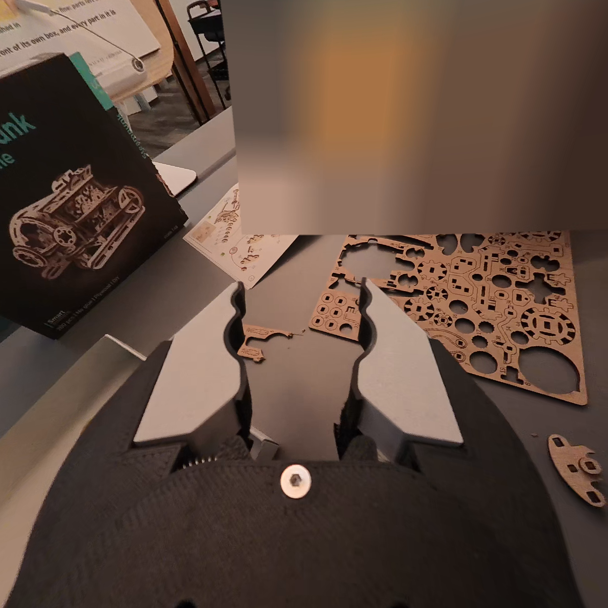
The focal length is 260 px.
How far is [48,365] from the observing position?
0.818 ft

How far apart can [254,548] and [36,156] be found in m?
0.308

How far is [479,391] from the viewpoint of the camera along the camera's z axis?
0.237ft

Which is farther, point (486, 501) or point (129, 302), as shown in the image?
point (129, 302)

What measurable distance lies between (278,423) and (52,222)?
0.264 m

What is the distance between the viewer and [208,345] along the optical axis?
0.291 feet

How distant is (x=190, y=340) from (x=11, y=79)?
0.259 metres

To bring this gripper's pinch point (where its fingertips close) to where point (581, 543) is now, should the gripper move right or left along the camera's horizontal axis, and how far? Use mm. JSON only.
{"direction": "right", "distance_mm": 133}

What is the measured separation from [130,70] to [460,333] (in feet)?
1.387

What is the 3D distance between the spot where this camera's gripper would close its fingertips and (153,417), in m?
0.104

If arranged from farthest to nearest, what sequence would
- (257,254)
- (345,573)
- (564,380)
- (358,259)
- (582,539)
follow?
1. (257,254)
2. (358,259)
3. (564,380)
4. (582,539)
5. (345,573)

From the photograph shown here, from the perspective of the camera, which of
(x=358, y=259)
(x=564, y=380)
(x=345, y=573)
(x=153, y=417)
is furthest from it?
(x=358, y=259)

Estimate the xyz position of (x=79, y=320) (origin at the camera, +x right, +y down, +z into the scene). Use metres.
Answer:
(-0.243, 0.018, 0.276)

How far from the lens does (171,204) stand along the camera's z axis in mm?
312

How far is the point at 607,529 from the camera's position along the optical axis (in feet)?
0.402

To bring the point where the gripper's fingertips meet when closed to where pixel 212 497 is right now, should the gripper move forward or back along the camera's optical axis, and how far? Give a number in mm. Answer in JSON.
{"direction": "back", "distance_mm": 105}

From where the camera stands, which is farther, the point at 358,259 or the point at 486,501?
the point at 358,259

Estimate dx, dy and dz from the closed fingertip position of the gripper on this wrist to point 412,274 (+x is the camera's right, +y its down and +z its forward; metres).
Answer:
(0.095, -0.012, 0.069)

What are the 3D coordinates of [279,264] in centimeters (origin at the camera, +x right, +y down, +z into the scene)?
(-2.5, -4.1, 26.6)

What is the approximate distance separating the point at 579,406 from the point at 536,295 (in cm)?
8.0

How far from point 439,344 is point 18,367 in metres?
0.376

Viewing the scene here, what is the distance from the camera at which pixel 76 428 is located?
0.205 meters

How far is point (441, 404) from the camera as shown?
69mm

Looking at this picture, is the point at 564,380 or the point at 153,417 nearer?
the point at 153,417

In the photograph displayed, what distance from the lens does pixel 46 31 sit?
245mm

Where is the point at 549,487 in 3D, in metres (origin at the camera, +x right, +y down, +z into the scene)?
(0.129, 0.097, 0.135)

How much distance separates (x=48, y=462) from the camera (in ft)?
0.634
